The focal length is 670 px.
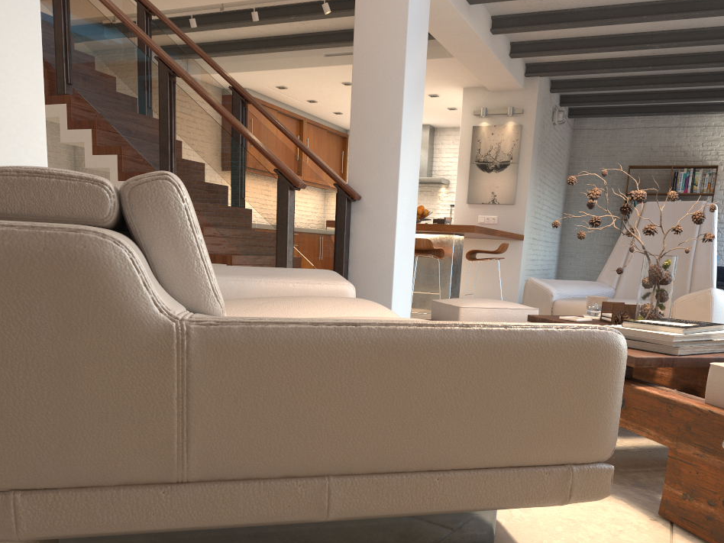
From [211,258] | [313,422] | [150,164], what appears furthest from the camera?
[150,164]

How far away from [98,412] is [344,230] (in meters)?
4.59

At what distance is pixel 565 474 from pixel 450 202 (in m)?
11.4

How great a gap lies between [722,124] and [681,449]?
36.5 feet

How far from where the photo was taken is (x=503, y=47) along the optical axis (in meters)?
7.99

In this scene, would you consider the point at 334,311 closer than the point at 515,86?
Yes

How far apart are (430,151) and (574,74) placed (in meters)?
3.77

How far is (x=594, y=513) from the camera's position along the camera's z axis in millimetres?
1617

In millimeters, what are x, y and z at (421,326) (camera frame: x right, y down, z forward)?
(97, 89, 1076)

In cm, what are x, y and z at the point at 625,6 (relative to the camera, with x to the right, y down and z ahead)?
(251, -249, 688)

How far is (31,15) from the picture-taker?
2364mm

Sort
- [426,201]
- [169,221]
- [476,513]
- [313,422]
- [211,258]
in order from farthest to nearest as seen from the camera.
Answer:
[426,201]
[211,258]
[476,513]
[169,221]
[313,422]

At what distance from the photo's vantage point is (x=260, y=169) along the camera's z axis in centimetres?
480

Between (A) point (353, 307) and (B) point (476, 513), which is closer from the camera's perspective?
(B) point (476, 513)

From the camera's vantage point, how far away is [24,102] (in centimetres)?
233

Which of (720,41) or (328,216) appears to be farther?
(720,41)

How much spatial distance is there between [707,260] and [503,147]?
5.68m

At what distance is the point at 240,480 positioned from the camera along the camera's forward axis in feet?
3.27

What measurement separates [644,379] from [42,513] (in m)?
2.08

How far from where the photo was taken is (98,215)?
1.16 meters

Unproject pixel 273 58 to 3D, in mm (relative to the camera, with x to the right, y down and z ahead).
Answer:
(-1135, -2670, 9120)

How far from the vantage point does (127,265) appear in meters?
0.95

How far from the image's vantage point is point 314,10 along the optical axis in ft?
23.9
